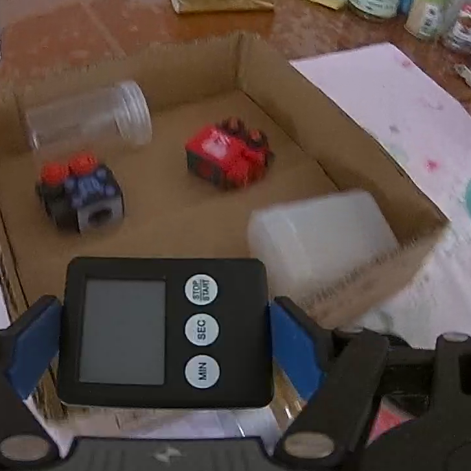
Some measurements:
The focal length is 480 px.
- Where along the depth axis is the cardboard box near (195,84), counting from the camera?
A) 1.857m
B) 0.419m
C) 0.882m
D) 0.199m
- B)
- Tell me how wide the red toy near (228,155) is.
A) 0.091m
B) 0.041m
C) 0.028m
D) 0.061m
- D)
